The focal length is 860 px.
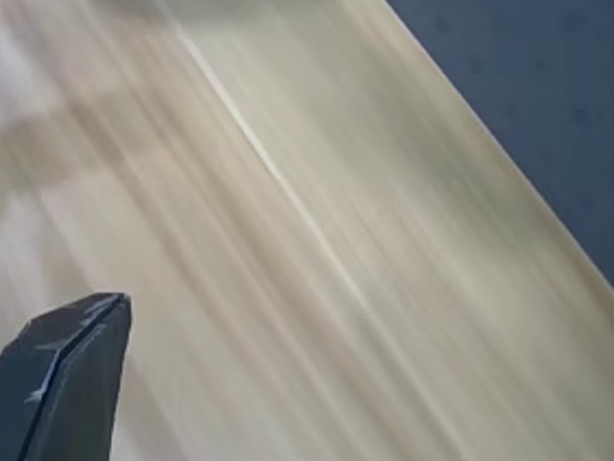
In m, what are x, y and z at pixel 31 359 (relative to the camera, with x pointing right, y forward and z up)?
(-0.034, 0.106, -0.016)

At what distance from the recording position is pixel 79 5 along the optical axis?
33.4 cm

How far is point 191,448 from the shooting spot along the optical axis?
0.244 m

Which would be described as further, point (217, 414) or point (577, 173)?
point (577, 173)

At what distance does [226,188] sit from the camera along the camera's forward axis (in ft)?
0.985

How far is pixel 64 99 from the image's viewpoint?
30.6 centimetres

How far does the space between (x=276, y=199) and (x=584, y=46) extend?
118mm

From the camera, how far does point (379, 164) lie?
1.065 ft

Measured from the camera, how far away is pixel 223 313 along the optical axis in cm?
27.2

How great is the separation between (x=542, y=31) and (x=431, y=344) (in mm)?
121

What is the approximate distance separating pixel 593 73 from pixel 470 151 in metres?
0.057

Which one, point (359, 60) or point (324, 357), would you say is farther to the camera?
point (359, 60)

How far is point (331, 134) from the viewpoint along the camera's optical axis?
327mm

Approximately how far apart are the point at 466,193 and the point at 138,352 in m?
0.139

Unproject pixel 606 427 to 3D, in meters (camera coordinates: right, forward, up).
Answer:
(0.098, 0.280, -0.065)

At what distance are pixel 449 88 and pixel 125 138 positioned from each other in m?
0.135

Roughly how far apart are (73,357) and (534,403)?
203 millimetres

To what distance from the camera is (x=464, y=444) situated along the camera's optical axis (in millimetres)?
264

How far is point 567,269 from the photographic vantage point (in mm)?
316

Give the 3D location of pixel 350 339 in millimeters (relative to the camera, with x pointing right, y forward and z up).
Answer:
(14, 277, -35)

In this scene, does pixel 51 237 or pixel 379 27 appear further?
pixel 379 27
